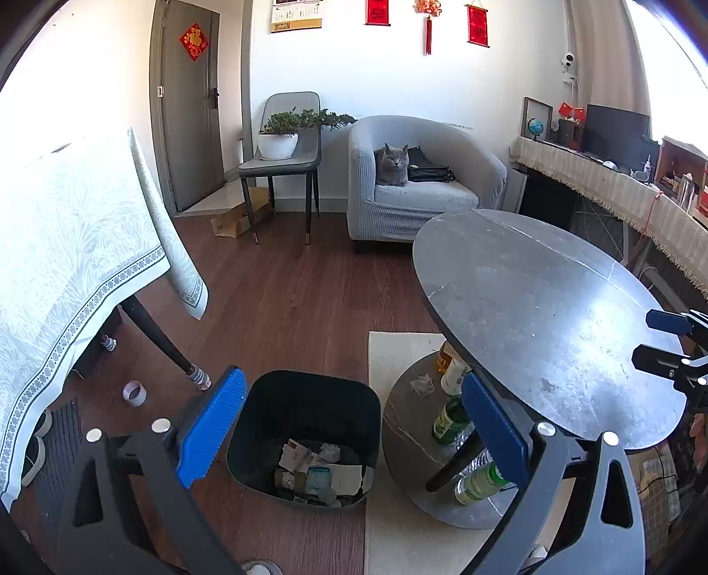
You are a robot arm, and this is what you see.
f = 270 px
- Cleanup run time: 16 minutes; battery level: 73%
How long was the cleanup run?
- The cleanup run was 16 minutes long.
- The small crumpled scrap at (421, 384) — depth, in millimeters? Tell me briefly.
- Estimated at 604mm.
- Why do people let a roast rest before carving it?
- Resting helps the meat hold on to its juices when it is cut.
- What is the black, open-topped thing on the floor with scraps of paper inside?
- It is a trash bin.
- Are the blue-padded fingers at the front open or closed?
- Wide open.
- what is distance of the potted plant at (279, 133) to the camera
(Unit: millimeters) Tell me briefly.
- Depth: 1128mm.
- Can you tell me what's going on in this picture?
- A robot's gripper is seen in a living room with a wooden floor, an oval table, a trash bin, a potted plant on a chair and a grey cat in an armchair.
- In this photo, does the grey cat at (392, 165) lie less than 500mm from the point the shot was taken from?
- No.
